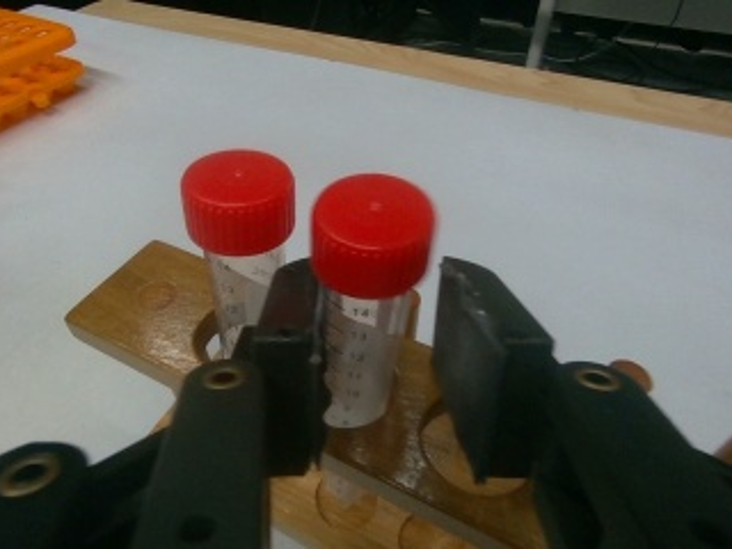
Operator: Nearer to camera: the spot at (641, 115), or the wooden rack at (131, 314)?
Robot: wooden rack at (131, 314)
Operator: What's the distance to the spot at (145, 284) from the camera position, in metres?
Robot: 0.131
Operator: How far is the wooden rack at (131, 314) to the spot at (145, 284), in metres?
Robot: 0.010
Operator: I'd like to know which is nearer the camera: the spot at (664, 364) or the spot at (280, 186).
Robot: spot at (280, 186)
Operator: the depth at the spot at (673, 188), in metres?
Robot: 0.299
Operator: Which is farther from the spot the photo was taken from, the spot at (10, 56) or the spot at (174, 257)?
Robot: spot at (10, 56)
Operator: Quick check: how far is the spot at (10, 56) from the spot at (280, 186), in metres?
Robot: 0.379
